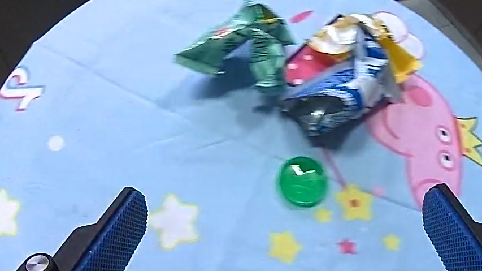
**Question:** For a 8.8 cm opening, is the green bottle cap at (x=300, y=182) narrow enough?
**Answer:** Yes.

